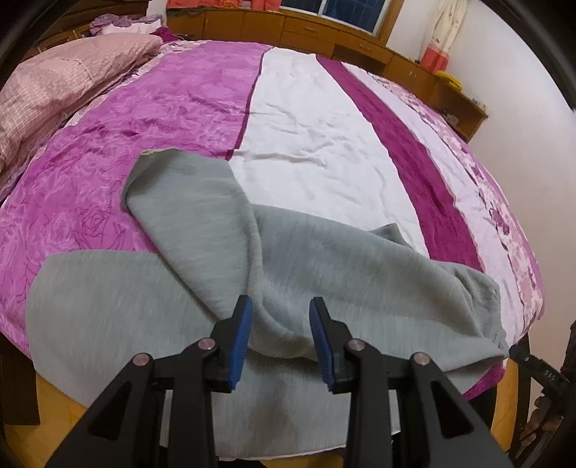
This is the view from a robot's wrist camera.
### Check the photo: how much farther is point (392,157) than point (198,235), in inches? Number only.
7.6

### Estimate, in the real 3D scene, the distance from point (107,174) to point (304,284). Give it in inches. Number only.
10.6

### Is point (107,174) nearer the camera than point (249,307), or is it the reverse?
point (249,307)

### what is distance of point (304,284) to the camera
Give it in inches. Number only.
6.9

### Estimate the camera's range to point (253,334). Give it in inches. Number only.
5.5

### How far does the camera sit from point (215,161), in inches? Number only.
9.3

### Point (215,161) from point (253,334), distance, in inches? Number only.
7.6

